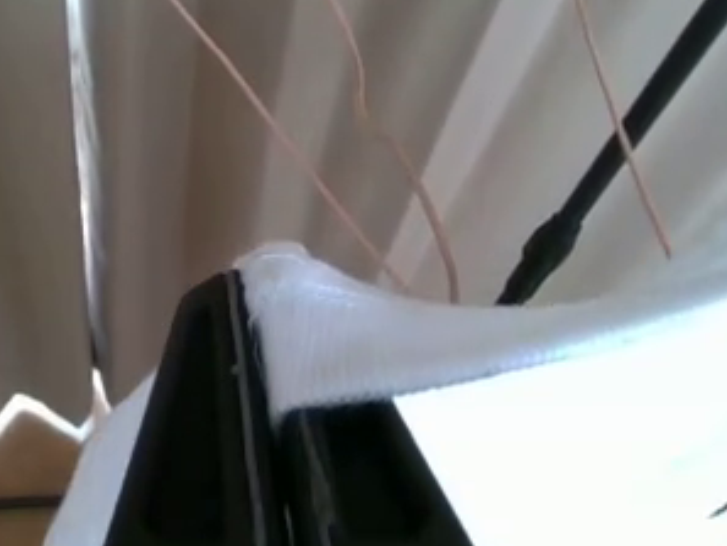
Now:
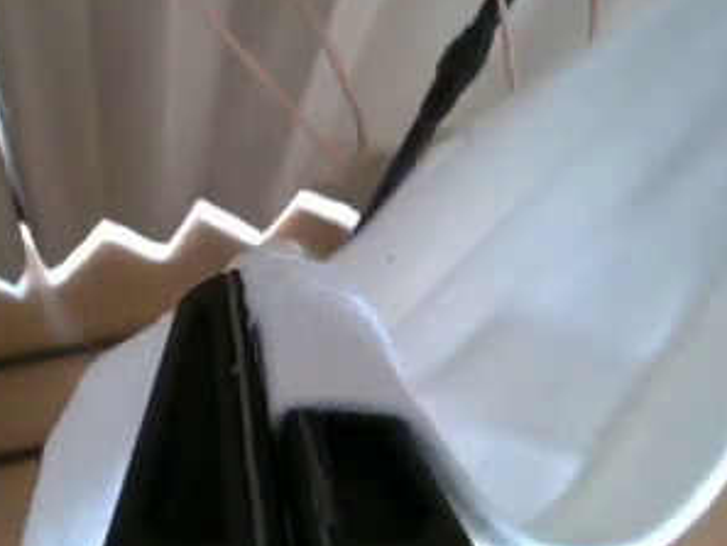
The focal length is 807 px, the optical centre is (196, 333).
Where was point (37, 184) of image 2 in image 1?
[118, 331]
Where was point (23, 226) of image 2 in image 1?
[95, 371]
